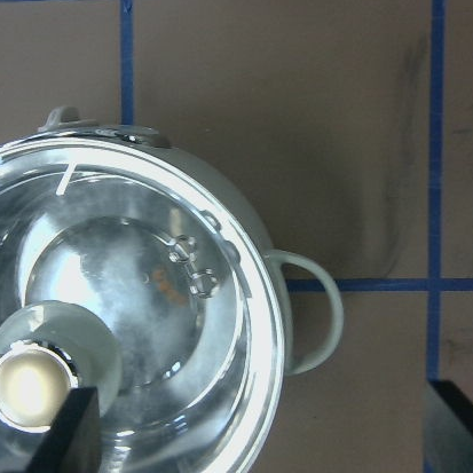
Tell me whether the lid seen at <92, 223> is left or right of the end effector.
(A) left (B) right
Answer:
A
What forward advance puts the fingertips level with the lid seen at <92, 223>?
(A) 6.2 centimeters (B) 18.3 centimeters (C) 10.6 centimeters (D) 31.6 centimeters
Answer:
B
